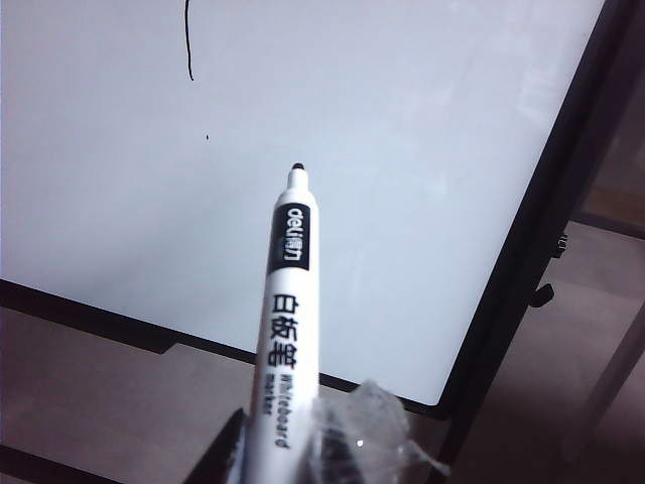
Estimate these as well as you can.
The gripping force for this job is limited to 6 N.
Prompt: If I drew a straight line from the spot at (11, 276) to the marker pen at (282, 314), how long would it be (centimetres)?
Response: 57.3

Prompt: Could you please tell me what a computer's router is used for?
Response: A router directs data between networks, such as a home network and the internet.

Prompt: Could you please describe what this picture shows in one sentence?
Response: A white whiteboard marker with black lettering is held up in front of a dark-framed whiteboard that has a thin black line and a small dot on it.

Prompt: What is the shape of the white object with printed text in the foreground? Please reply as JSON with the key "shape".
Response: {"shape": "cylinder"}

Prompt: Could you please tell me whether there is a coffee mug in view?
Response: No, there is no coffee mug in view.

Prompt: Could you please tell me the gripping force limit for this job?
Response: 6 N

